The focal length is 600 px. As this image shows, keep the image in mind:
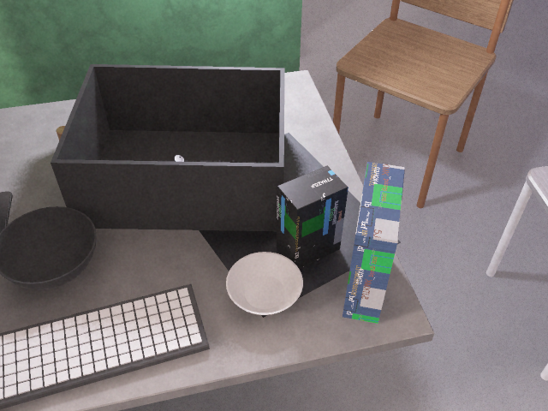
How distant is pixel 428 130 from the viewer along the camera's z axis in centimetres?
249.8

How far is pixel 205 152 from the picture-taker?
4.268ft

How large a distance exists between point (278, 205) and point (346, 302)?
201 millimetres

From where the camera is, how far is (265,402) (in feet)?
5.481

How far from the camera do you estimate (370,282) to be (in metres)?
0.933

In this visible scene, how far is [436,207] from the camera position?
2191 mm

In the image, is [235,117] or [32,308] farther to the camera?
[235,117]

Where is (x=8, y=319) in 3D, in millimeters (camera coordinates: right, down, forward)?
(-447, 192, 1014)

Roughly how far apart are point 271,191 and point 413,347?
952 mm

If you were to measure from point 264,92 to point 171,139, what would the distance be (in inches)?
9.28

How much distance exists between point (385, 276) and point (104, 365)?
459 millimetres

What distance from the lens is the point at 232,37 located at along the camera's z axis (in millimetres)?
1542

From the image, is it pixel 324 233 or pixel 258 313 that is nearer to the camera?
pixel 258 313

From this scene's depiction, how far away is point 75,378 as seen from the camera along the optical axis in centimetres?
92.6

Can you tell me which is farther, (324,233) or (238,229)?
(238,229)

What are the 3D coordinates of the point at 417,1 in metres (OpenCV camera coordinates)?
(0.514, -0.732, 2.124)

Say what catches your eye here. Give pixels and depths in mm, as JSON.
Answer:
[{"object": "keyboard", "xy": [85, 348], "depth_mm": 959}, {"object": "box", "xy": [311, 216], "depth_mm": 997}, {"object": "bowl", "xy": [264, 282], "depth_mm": 1062}]

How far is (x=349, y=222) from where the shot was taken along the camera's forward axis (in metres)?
1.168
